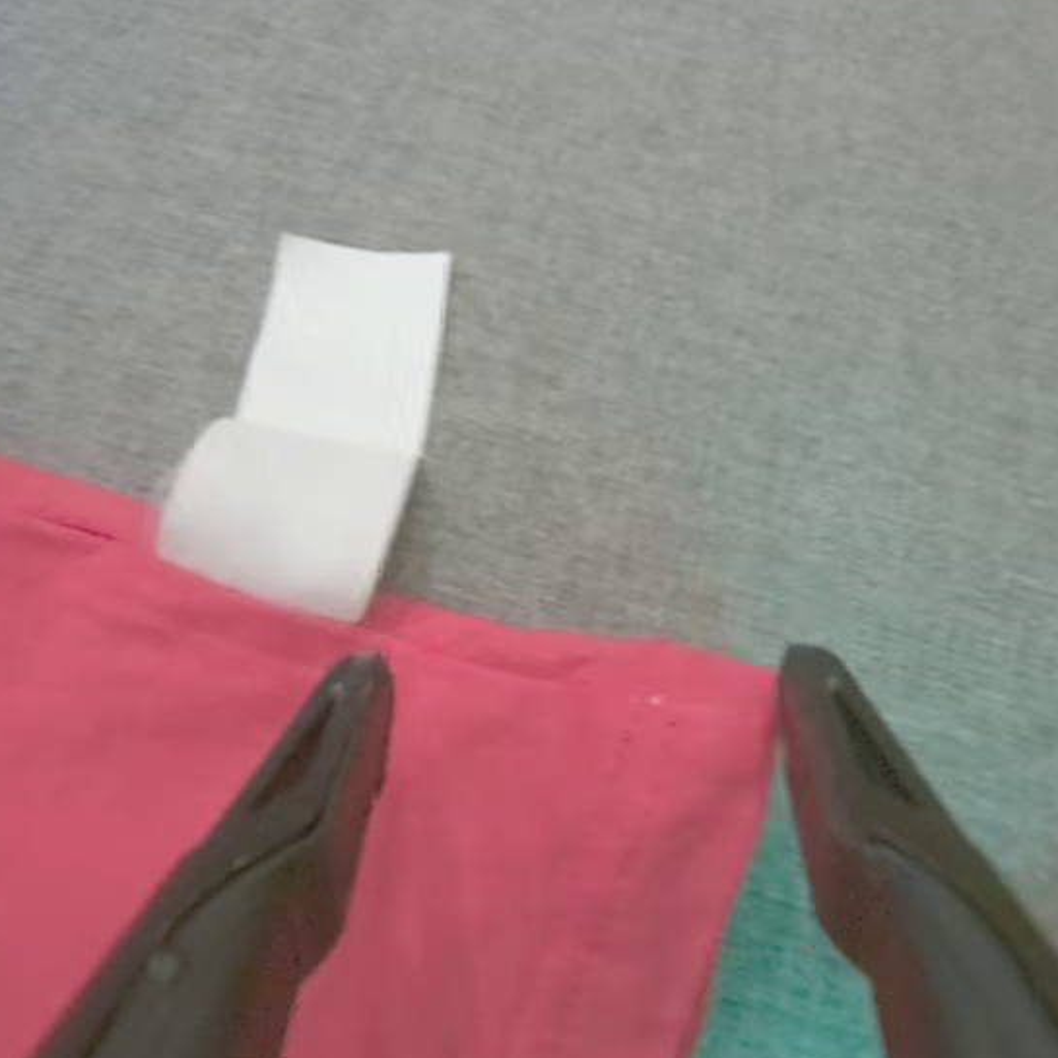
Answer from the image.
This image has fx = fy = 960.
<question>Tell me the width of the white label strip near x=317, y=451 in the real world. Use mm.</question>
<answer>Approx. 27 millimeters</answer>
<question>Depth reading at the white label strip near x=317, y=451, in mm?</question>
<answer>Approx. 127 millimeters</answer>
